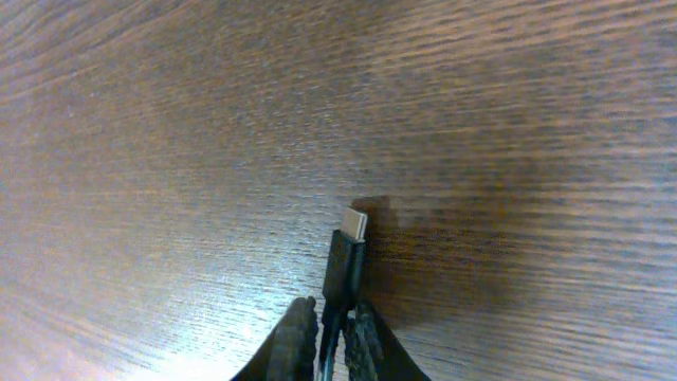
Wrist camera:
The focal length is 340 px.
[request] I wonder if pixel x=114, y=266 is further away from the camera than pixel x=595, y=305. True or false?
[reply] True
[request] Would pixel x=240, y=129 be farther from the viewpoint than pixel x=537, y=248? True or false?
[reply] True
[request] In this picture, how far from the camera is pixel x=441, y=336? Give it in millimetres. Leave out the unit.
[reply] 88
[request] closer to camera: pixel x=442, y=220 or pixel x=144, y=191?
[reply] pixel x=442, y=220
